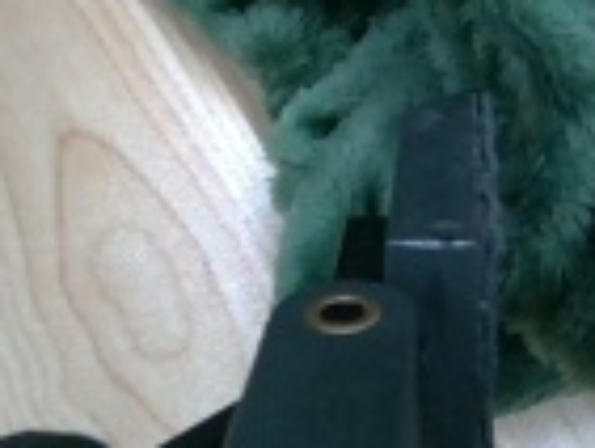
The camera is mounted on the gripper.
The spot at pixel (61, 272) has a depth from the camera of 16.4 centimetres.
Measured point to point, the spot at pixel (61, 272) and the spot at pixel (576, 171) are 9.8 centimetres apart.
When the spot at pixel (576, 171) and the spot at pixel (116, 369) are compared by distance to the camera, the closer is the spot at pixel (576, 171).
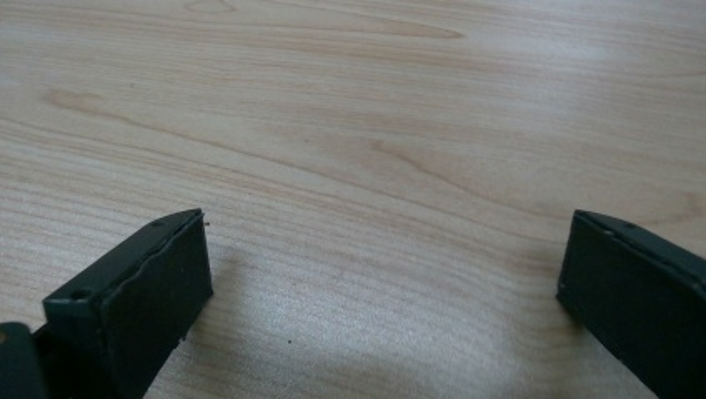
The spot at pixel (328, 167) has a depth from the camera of 11.3 centimetres.
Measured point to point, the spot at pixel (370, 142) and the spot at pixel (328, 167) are 1.6 centimetres apart.
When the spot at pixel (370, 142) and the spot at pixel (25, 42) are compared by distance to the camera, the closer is the spot at pixel (370, 142).
